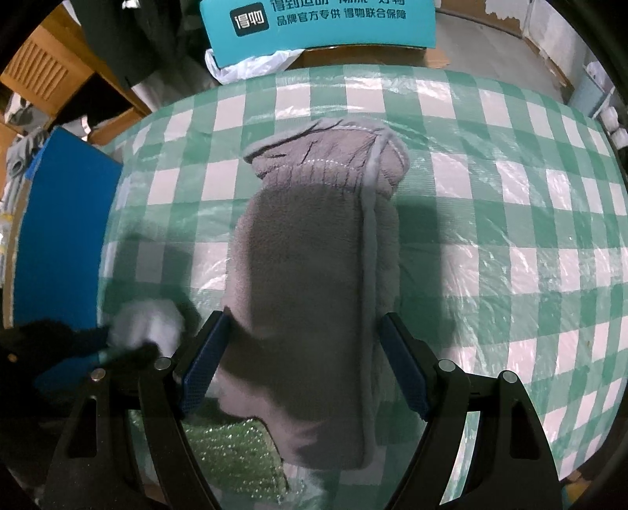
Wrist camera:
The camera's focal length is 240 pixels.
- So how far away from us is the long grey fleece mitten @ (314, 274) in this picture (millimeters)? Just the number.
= 112
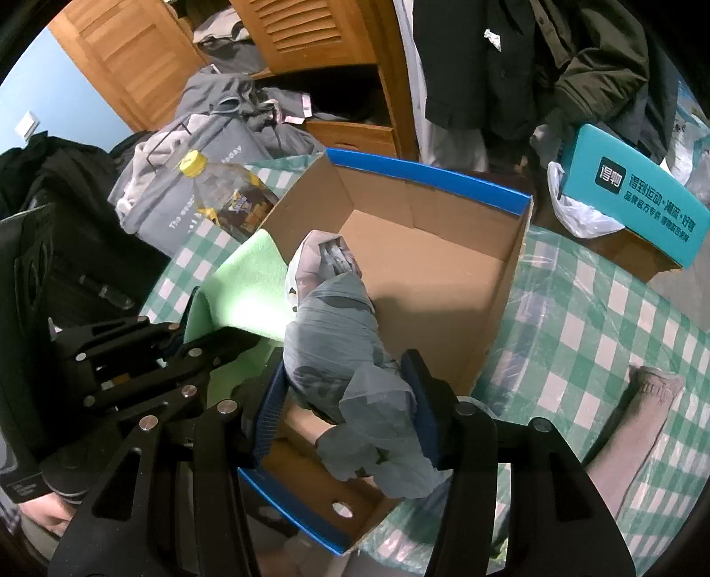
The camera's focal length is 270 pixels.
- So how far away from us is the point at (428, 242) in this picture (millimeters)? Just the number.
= 318
